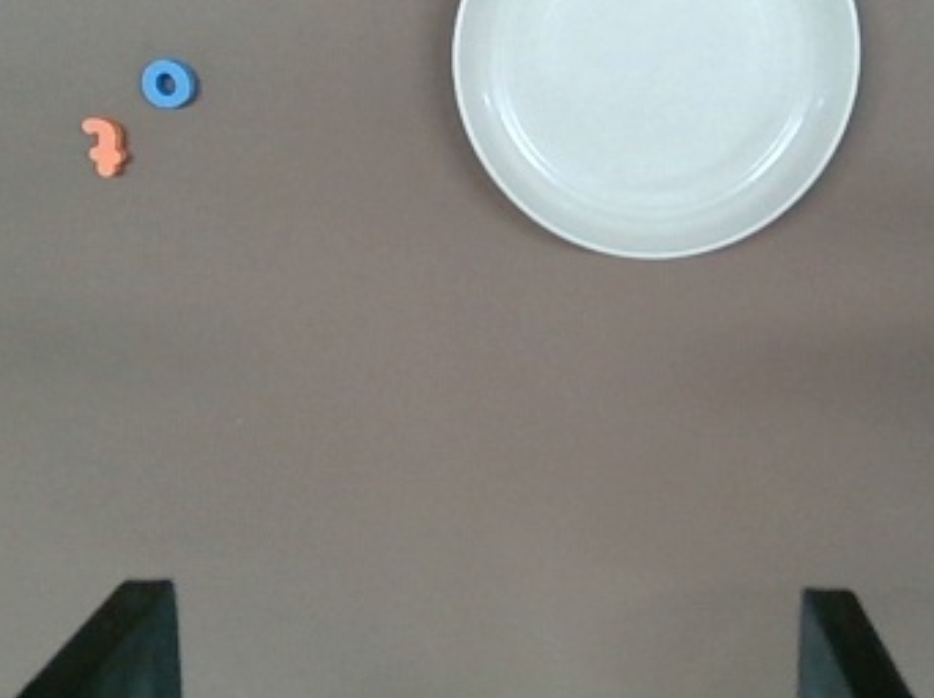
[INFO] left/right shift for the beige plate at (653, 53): right 5.8 centimeters
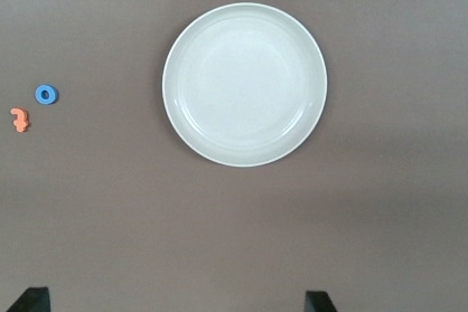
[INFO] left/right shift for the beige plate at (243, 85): right 5.7 centimeters
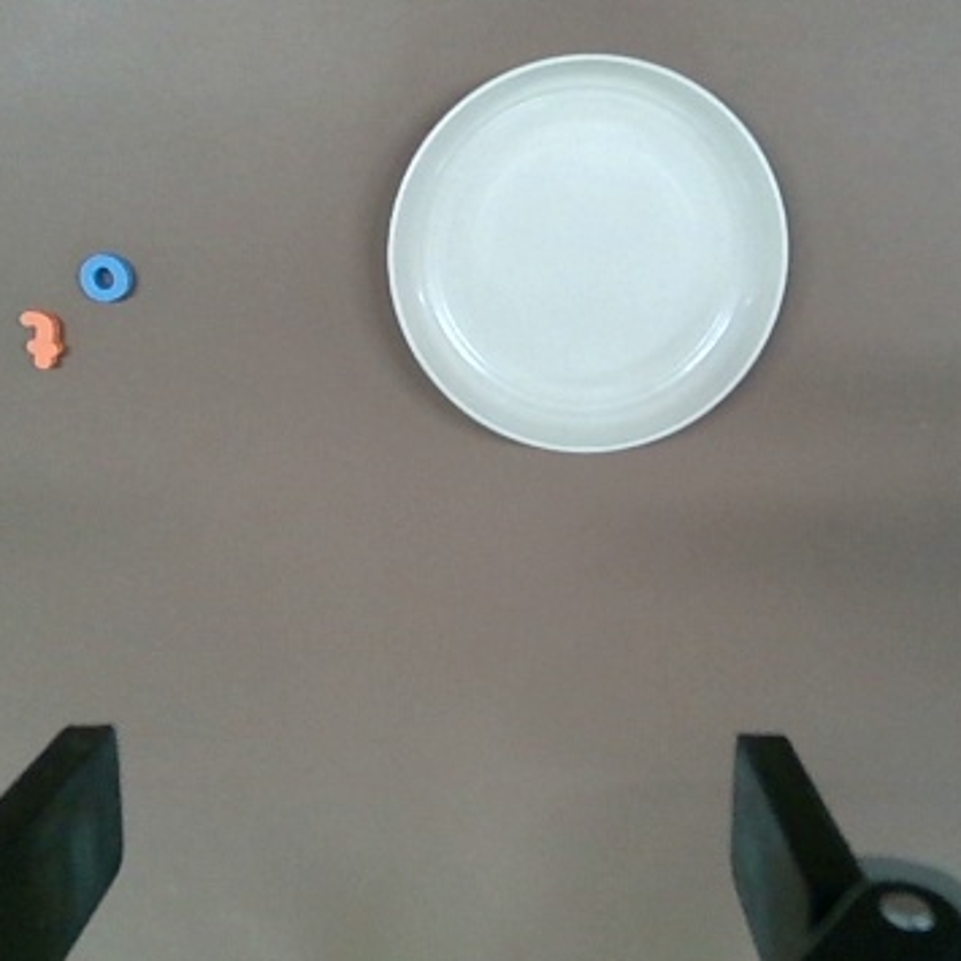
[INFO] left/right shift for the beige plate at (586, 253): right 5.6 centimeters
